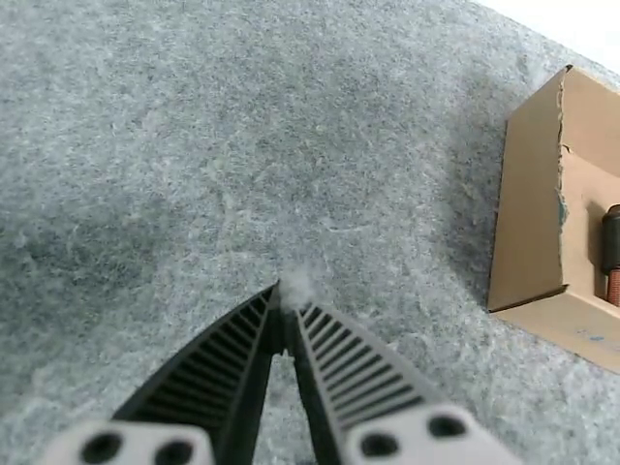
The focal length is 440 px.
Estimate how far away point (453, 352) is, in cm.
21.9
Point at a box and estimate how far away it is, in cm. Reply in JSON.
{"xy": [527, 222], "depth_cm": 23.3}
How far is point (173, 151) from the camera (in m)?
0.21
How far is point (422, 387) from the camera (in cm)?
8.7
